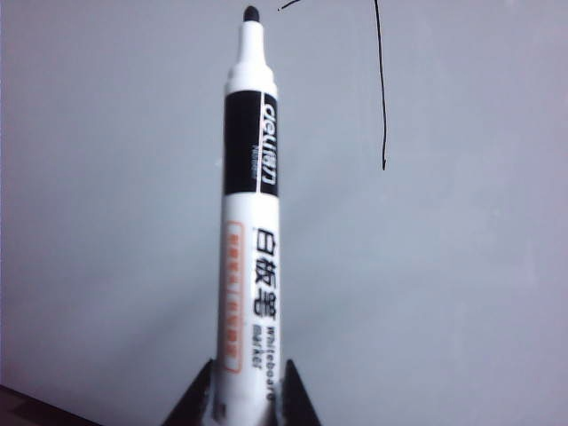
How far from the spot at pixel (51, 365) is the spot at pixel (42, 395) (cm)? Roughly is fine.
That's roughly 9 centimetres.
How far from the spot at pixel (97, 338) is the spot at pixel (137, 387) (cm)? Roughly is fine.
That's roughly 10 centimetres.
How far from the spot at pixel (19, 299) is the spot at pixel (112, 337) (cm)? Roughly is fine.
That's roughly 20 centimetres.
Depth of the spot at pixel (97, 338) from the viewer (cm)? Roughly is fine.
62 centimetres or so.
